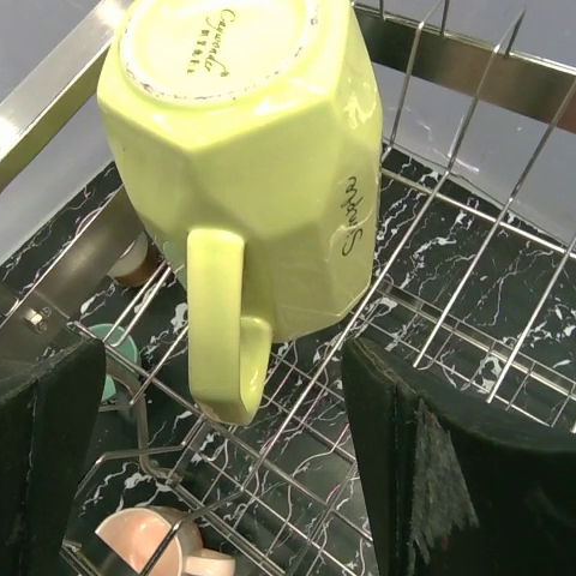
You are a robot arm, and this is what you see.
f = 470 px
[request] In the photo, does the chrome dish rack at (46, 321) appear to the left of the hand?
[reply] Yes.
[request] The mug at (243, 113): how far in front of the fingers, along the direction the hand points?
[reply] It's 1.0 centimetres.
[request] What forward advance puts the fingertips level with the chrome dish rack?
[reply] Around 3.7 centimetres forward.
